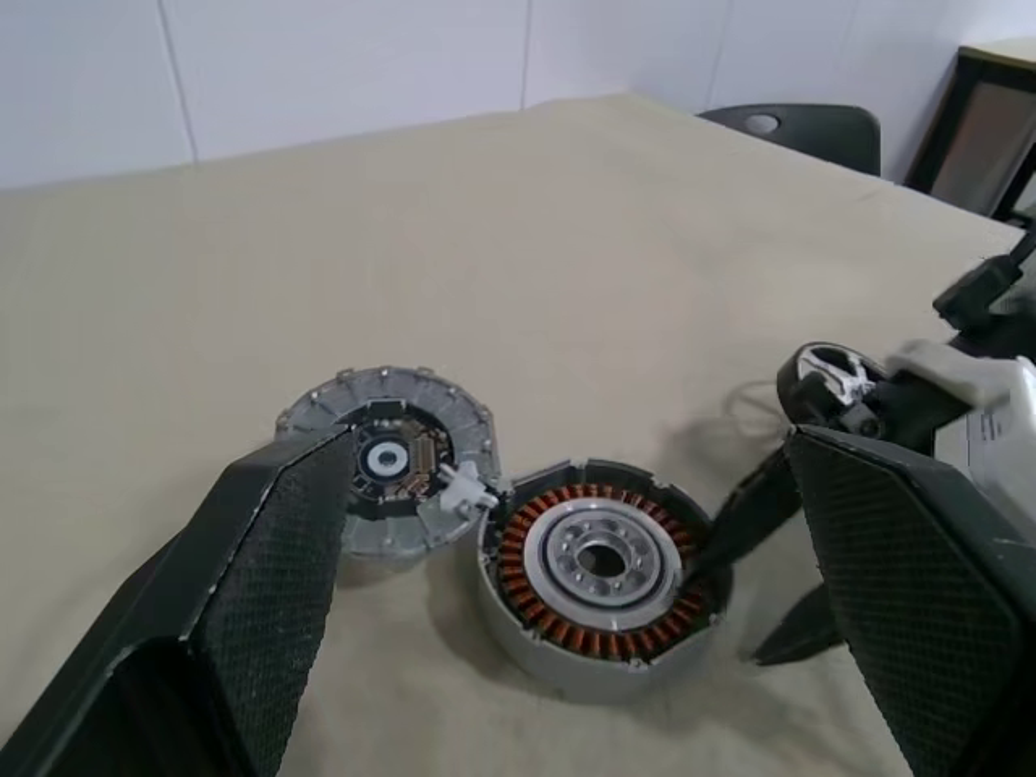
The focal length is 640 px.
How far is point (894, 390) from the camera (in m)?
0.209
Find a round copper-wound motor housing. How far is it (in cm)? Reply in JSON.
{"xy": [601, 568], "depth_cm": 21.9}
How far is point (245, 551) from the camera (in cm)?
6.4
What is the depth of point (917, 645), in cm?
7.0
